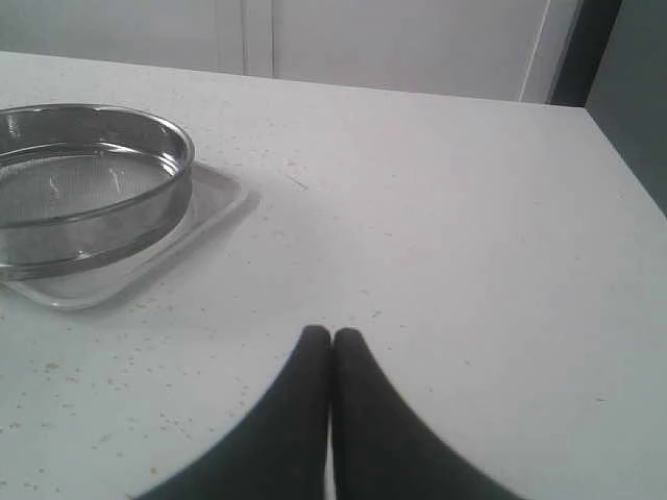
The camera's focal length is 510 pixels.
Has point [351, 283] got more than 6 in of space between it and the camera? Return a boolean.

true

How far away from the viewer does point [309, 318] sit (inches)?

Depth: 13.8 in.

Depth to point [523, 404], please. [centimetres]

Point [523, 404] sits about 30.3 cm away.

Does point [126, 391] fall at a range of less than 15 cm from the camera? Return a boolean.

false

